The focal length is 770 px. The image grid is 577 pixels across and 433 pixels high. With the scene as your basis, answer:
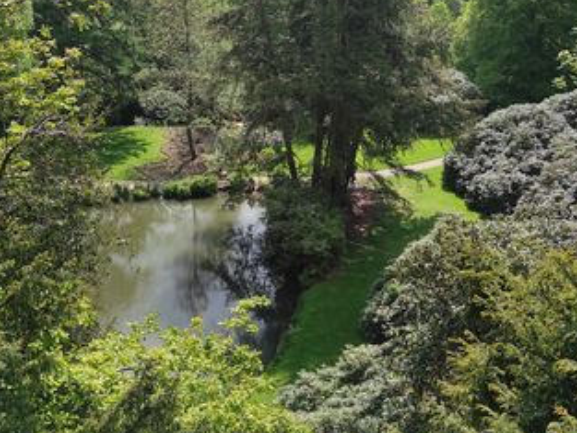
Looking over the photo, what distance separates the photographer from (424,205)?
24790 millimetres

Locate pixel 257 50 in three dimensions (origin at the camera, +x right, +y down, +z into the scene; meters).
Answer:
(-0.89, -4.71, 21.56)

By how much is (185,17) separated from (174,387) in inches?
1073

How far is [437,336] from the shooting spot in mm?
11520

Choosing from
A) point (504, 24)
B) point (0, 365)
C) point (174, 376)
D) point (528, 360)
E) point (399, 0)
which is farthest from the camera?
point (504, 24)

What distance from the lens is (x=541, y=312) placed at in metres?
7.96

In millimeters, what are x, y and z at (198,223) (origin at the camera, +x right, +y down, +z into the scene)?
(-3105, 233, 26475)

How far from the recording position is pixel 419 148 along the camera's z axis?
109 ft

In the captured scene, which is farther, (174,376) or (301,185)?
(301,185)

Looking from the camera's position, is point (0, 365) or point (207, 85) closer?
point (0, 365)

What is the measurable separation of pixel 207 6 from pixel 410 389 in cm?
2646

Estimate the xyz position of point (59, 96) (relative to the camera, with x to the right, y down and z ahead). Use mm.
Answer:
(-2925, -1537, 9747)

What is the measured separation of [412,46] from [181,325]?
9909 mm

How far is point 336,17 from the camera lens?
2020 centimetres

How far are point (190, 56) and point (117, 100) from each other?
18.3ft

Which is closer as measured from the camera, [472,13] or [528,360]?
[528,360]

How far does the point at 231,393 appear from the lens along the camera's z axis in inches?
340

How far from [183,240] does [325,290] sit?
23.5 feet

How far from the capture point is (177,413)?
6454 mm

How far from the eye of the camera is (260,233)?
25.0 m

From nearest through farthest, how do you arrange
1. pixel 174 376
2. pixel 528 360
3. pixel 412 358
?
pixel 174 376
pixel 528 360
pixel 412 358

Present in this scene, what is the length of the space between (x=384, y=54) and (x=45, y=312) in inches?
639

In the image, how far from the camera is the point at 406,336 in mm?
12151
